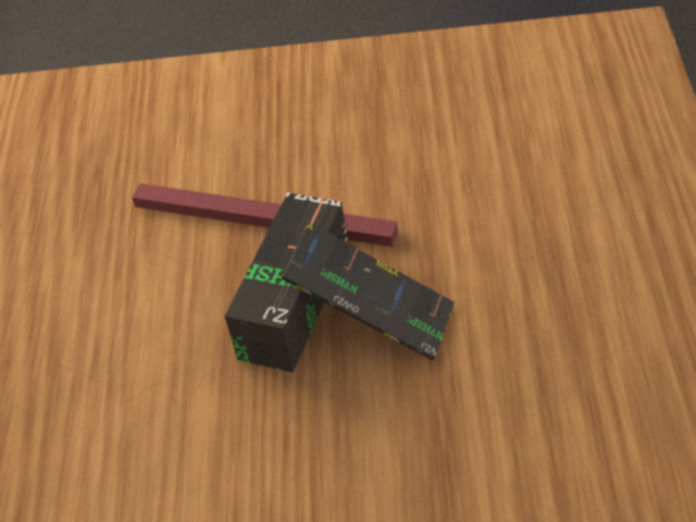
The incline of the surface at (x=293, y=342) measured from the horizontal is 90°.
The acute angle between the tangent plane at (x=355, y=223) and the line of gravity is 90°.
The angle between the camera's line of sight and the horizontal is 48°.
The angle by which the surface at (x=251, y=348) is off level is 90°.
